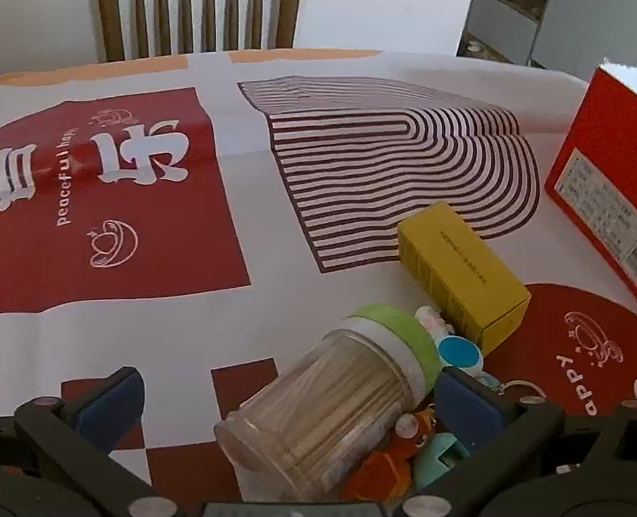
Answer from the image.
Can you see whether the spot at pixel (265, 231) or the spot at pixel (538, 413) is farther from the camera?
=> The spot at pixel (265, 231)
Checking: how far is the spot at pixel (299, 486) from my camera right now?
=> Approx. 0.135 m
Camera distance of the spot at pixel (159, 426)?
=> Approx. 0.170 m
